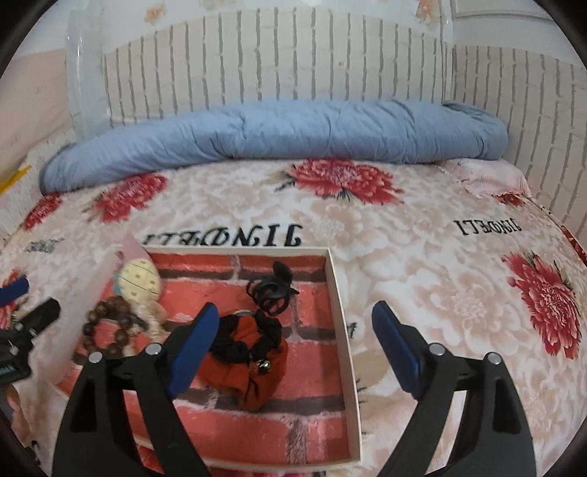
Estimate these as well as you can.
**Question:** For this image, determine the depth of the orange scrunchie seen at x=263, y=386. [centimetres] Number only.
**Answer:** 15.7

**Question:** For this image, determine the depth of the spot at x=399, y=81. [centimetres] Number only.
**Answer:** 82.1

**Question:** For this image, determine the depth of the spot at x=301, y=324. [centimetres] Number only.
**Answer:** 23.1

**Question:** For this image, determine the depth of the spot at x=292, y=212. [centimetres] Number only.
**Answer:** 39.4

**Question:** For this image, determine the depth of the spot at x=457, y=397. [centimetres] Number only.
**Answer:** 14.1

**Question:** For this image, determine the depth of the spot at x=242, y=283. [centimetres] Number only.
**Answer:** 27.4

**Question:** What's the spatial distance between the spot at x=301, y=324 and the orange scrunchie seen at x=263, y=386, in centimetres? Number only.
**Answer:** 8.7

